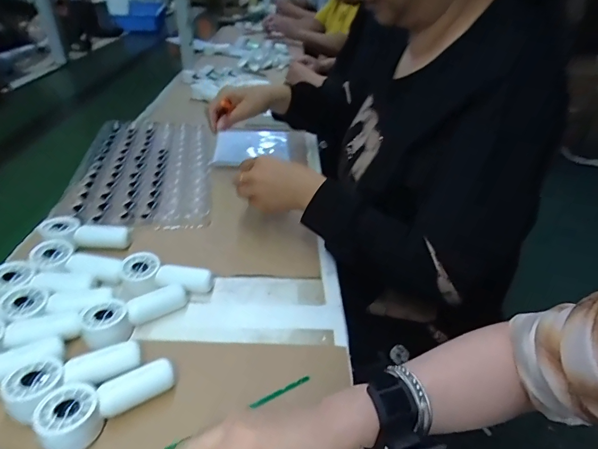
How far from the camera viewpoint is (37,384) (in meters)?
0.328

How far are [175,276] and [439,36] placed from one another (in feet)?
1.727

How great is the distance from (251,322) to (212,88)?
0.792 meters

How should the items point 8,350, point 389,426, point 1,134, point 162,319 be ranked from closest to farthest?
point 389,426 < point 8,350 < point 162,319 < point 1,134

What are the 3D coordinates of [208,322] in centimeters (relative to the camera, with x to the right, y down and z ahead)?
(-10.7, 11.5, 44.1)

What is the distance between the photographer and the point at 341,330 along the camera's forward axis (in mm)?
443

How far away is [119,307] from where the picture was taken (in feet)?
1.356

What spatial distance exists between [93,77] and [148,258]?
4.798ft

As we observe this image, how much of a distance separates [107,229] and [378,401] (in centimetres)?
42.0

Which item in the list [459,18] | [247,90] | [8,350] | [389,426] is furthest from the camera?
[247,90]

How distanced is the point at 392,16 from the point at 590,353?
1.417 feet

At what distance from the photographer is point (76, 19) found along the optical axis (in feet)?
5.226

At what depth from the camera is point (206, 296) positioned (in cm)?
47.2

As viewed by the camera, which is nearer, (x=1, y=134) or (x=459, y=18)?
(x=459, y=18)

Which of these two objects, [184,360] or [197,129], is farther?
[197,129]

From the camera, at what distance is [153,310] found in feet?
1.419

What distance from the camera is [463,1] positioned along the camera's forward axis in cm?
49.1

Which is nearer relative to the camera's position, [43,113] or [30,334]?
[30,334]

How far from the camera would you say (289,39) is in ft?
5.780

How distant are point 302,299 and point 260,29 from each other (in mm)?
1795

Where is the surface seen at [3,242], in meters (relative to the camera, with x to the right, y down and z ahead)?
(-0.799, 0.050, 1.014)

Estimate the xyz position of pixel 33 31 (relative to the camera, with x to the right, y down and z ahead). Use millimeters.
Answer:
(-944, -685, 1332)

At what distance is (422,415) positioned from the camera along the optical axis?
306mm
